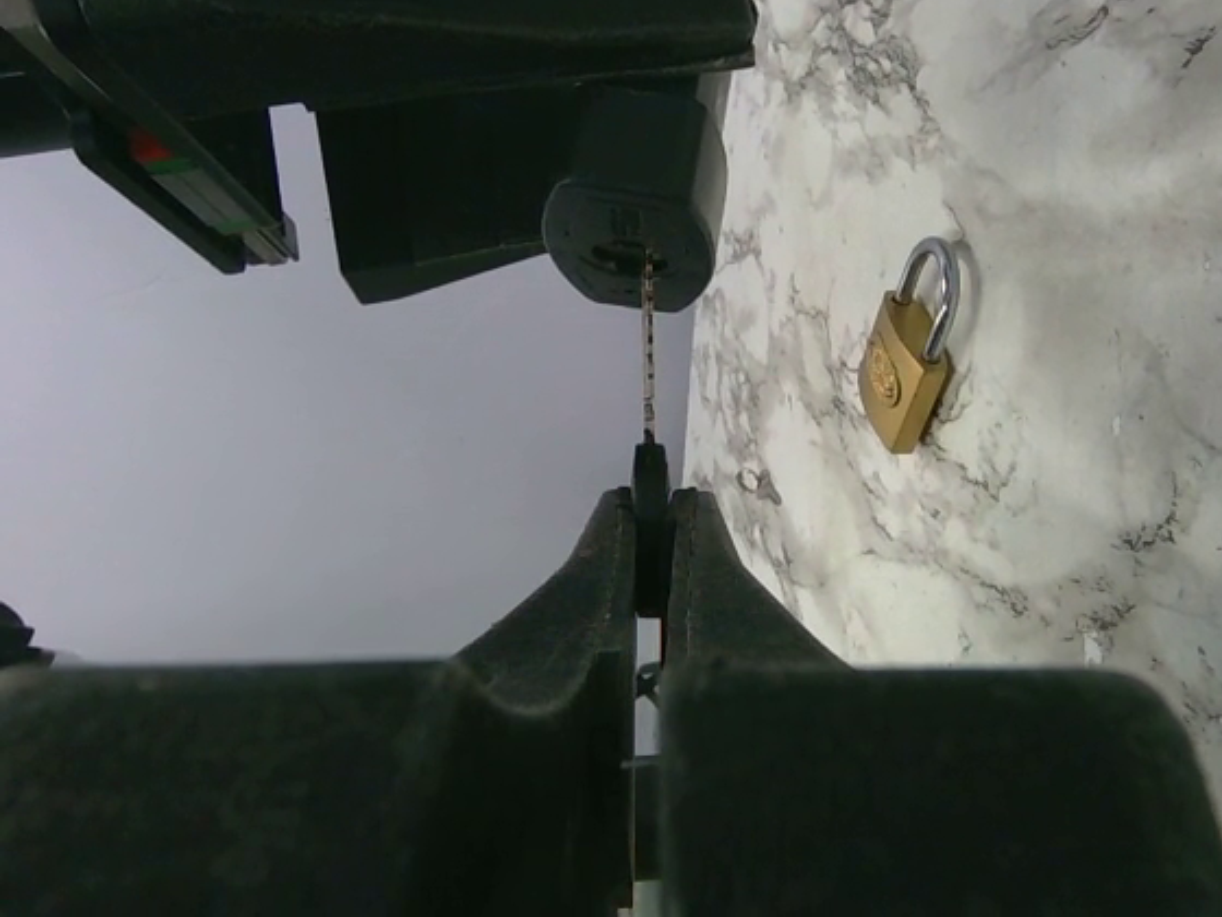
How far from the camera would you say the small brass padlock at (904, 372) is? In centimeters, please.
23.1
